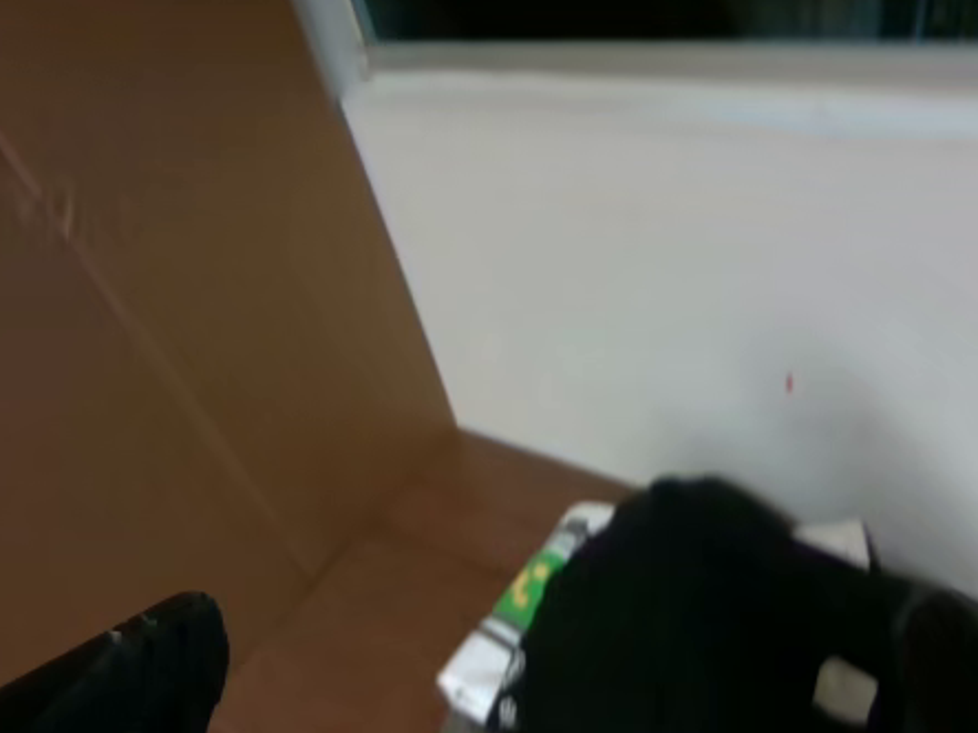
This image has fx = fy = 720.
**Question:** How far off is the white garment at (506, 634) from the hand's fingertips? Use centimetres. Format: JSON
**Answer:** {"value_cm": 39.9}

